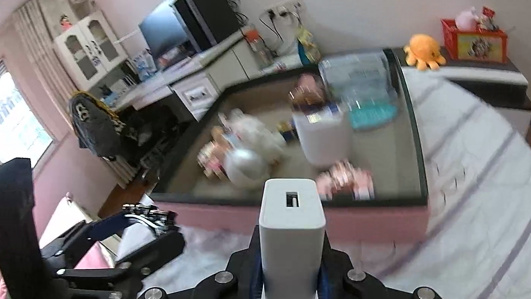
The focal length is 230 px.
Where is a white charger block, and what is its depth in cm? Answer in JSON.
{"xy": [292, 218], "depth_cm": 8.0}
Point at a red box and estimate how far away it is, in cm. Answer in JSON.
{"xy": [455, 43], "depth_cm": 73.6}
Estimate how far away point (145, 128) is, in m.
1.587
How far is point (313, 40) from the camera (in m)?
1.157
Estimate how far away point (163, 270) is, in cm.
22.8
